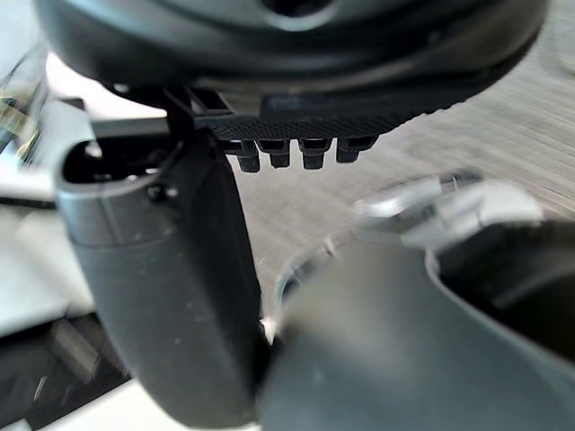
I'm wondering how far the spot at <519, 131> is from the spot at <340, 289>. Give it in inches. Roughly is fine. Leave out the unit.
30

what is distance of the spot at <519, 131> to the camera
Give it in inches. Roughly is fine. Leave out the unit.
24

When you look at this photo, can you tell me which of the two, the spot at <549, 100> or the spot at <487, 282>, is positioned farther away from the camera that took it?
spot at <549, 100>

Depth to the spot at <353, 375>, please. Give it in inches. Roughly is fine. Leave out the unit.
3

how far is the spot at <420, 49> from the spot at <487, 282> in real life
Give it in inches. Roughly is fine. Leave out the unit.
3

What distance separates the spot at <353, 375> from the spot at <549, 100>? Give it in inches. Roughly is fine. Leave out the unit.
32

